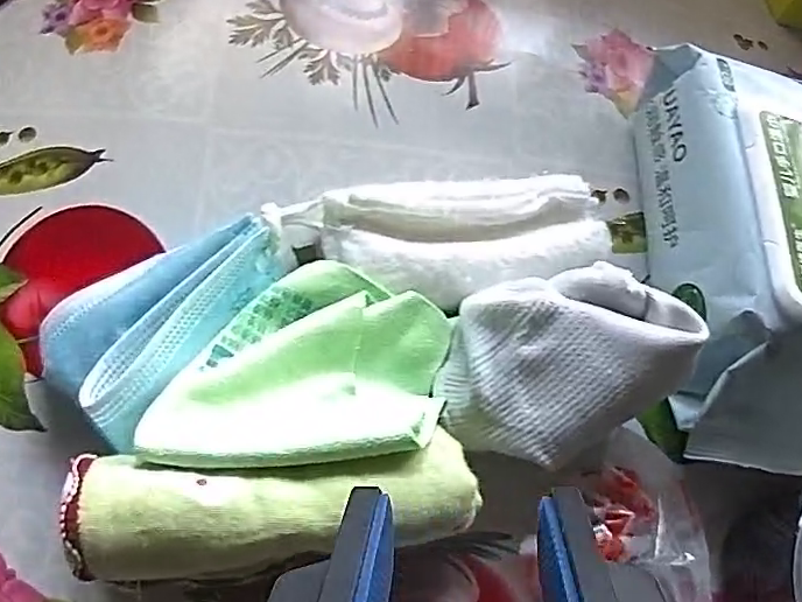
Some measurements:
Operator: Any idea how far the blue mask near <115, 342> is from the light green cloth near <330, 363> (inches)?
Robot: Close to 2.7 in.
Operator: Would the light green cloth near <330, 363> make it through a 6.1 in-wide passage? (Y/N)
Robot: Y
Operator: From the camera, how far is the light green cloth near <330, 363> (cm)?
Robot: That's 22.2 cm.
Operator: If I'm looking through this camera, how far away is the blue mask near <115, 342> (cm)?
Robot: 20.2 cm.
